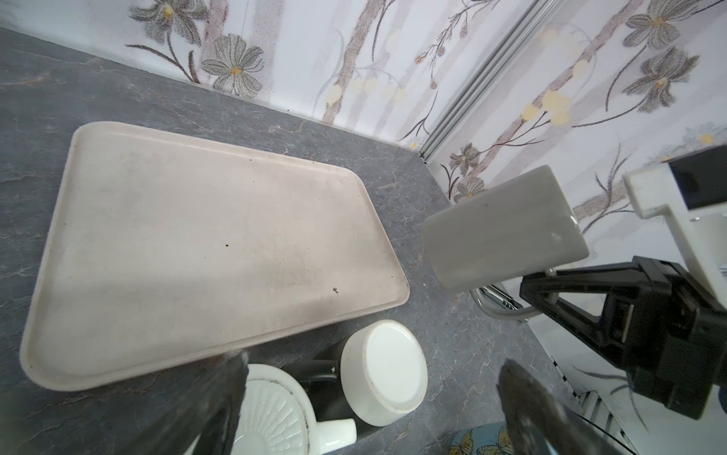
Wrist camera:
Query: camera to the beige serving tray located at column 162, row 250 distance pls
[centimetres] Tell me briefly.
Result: Estimated at 25 cm.
